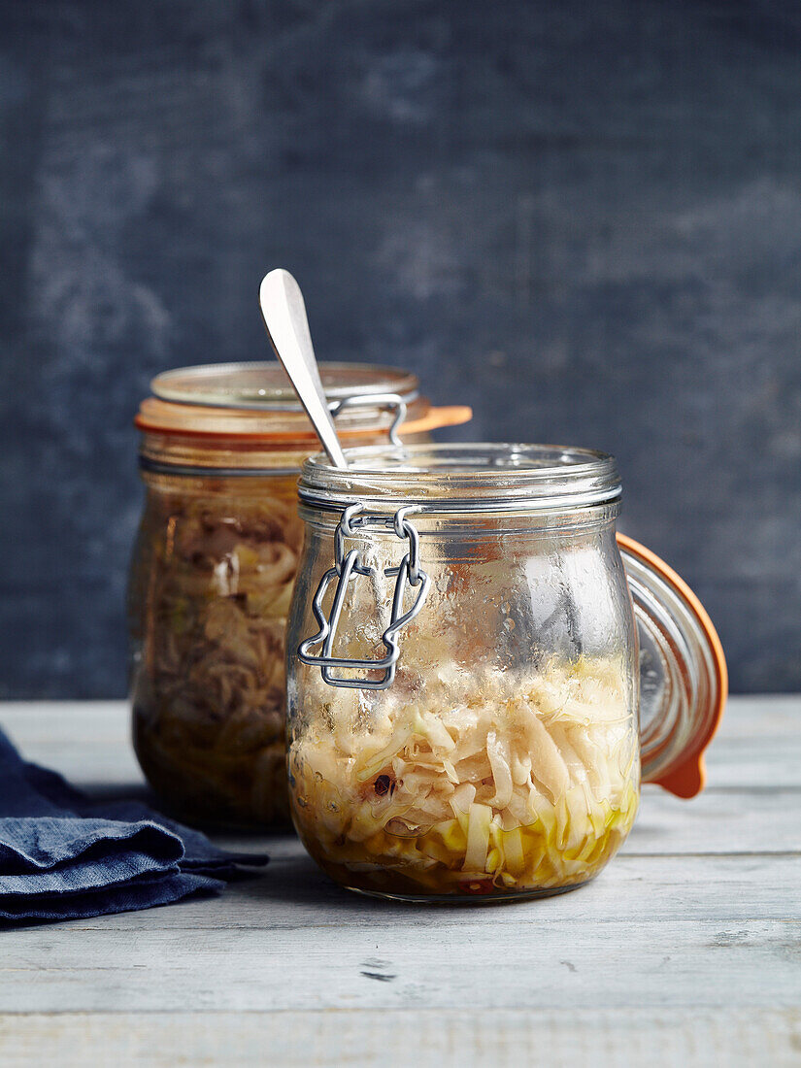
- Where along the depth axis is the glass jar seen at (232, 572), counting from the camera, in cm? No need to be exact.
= 63
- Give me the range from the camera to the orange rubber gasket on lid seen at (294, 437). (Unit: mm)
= 630
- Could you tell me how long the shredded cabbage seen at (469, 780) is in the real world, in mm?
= 98
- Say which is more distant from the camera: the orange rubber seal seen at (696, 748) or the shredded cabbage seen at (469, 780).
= orange rubber seal
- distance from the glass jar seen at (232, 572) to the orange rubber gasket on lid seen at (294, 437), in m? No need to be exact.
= 0.05
